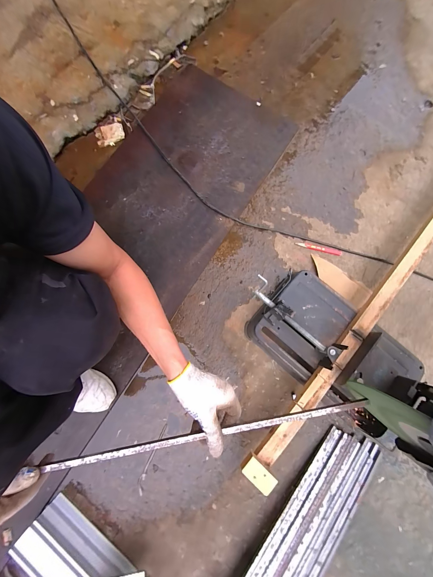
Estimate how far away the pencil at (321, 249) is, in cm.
72.3
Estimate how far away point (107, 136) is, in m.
0.750
